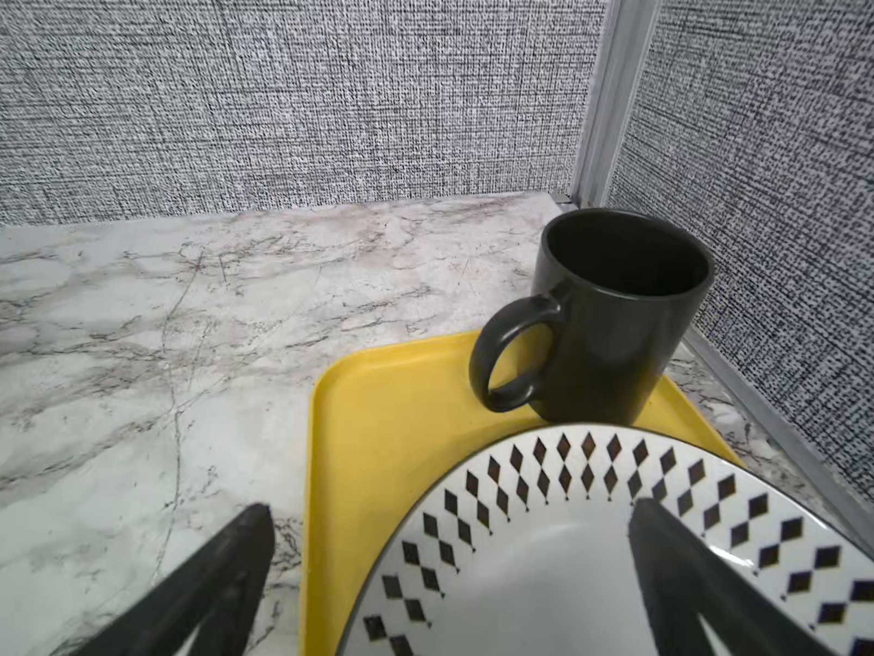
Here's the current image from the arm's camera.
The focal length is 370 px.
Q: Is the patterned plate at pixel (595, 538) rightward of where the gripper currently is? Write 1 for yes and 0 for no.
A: 1
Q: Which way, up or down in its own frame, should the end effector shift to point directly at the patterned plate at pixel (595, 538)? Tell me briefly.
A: Go down.
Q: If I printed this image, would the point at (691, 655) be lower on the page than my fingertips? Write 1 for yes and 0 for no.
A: 1.
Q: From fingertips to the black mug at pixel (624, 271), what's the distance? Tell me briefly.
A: Around 19.5 centimeters to the black mug at pixel (624, 271).
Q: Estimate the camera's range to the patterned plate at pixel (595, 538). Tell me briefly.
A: 16.9 centimeters or so.
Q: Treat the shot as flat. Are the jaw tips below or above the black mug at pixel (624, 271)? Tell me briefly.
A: The jaw tips appear below the black mug at pixel (624, 271) in the shot.
